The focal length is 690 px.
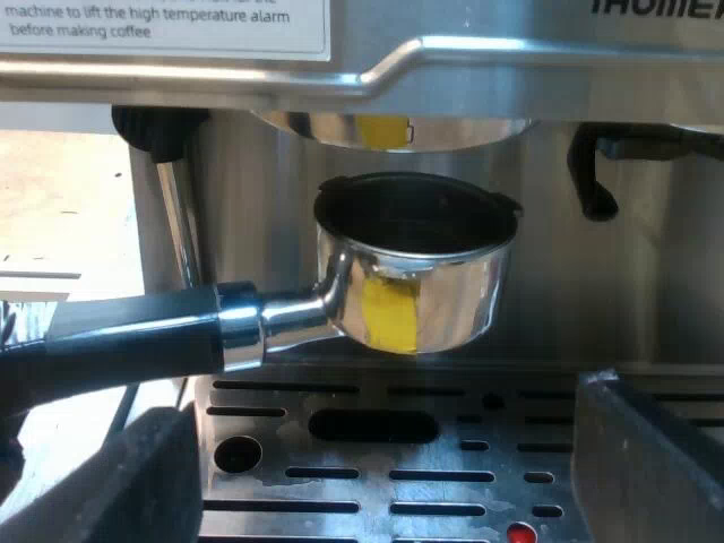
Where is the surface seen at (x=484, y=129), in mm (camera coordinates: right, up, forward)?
(28, 38, 171)

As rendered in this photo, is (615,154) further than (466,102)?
Yes

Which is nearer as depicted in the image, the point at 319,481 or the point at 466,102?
the point at 466,102

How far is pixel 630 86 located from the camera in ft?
0.476

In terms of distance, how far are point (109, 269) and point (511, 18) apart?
30.3 cm

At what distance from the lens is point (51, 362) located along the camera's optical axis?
18.9 cm

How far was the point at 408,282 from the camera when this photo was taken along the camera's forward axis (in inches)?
7.58

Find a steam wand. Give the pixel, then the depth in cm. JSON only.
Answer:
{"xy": [181, 215], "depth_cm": 28.3}

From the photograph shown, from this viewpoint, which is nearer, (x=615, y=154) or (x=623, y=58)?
(x=623, y=58)

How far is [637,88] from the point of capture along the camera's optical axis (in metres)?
0.145

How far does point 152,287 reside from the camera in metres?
0.313

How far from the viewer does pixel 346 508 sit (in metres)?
0.268

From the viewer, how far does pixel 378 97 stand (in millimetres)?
147

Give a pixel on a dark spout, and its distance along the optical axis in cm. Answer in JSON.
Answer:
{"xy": [583, 166], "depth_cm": 22.7}

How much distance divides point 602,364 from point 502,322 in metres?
0.055

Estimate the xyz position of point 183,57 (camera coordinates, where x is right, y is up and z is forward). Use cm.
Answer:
(-3.8, 4.6, 14.2)

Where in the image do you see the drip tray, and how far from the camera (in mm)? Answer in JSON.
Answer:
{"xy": [453, 453], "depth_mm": 292}

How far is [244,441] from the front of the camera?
29.3cm

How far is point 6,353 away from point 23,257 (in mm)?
325

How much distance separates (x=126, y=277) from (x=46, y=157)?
0.273 m
